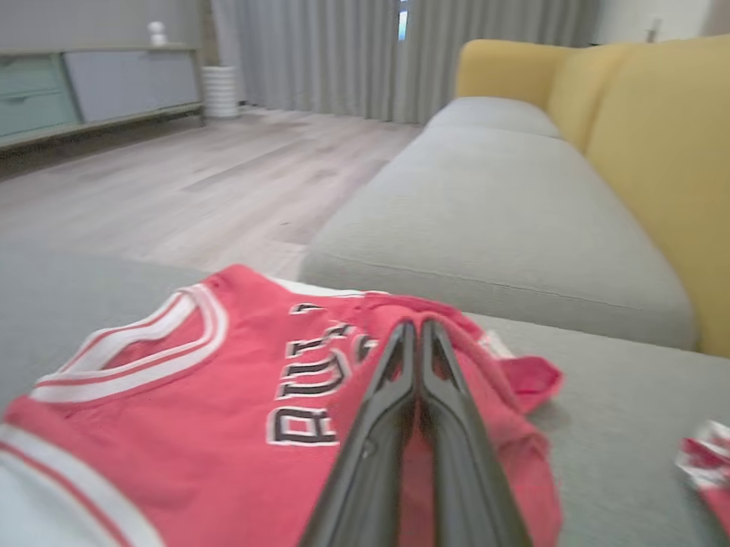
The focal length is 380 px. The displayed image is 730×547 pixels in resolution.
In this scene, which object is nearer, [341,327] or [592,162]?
[341,327]

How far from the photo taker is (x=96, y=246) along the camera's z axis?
126.7 cm

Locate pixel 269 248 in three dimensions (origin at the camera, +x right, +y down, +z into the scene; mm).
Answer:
(-305, -80, 1278)

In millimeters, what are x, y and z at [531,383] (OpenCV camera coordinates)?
(111, 73, 233)

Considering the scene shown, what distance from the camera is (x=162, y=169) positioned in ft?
6.440

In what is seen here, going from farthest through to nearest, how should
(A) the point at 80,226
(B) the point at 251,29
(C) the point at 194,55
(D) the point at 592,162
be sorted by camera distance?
(B) the point at 251,29
(C) the point at 194,55
(A) the point at 80,226
(D) the point at 592,162

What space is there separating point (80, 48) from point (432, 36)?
2333 mm

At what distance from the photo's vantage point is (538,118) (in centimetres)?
168.2

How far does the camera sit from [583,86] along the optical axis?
1393 mm

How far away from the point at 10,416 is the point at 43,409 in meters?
0.016

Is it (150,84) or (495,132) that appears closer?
(495,132)

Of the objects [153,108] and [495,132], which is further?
[153,108]

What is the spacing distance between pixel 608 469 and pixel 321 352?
0.191 m

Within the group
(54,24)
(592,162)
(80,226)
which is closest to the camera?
(592,162)

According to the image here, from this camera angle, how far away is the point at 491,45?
7.582 feet

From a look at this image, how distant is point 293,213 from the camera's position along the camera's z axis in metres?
1.538

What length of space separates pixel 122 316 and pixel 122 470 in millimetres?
175

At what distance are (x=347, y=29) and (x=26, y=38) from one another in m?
2.115

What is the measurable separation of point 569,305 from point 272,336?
1.248 ft

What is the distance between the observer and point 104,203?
157.5 cm

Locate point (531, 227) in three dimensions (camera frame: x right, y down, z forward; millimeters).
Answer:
(252, -71, 552)

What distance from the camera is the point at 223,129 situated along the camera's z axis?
2.832 meters

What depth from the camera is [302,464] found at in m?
0.197
